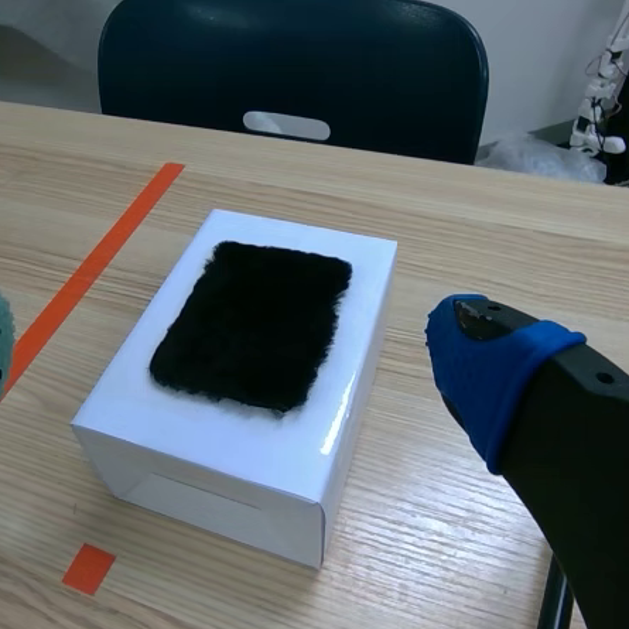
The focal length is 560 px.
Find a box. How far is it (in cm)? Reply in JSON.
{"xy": [253, 477], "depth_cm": 21.3}
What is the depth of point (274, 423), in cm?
22.7
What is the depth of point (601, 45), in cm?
148.0
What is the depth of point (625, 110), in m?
1.56
